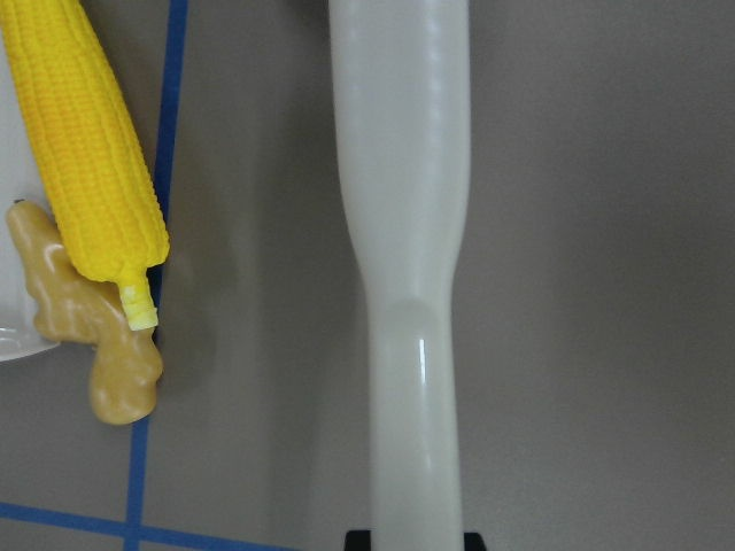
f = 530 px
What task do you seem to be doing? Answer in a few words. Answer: Holding or moving a white utensil-like object
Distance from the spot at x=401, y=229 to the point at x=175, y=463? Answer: Around 26.0 centimeters, point to point.
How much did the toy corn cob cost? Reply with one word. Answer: Unknown
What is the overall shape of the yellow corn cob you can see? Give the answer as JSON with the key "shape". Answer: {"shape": "elongated, tapering cylinder"}
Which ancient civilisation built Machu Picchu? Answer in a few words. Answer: The Inca civilisation
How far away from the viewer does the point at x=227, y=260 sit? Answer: Roughly 30.4 centimeters from the viewpoint.
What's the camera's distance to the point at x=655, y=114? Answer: Approximately 28.3 centimeters.
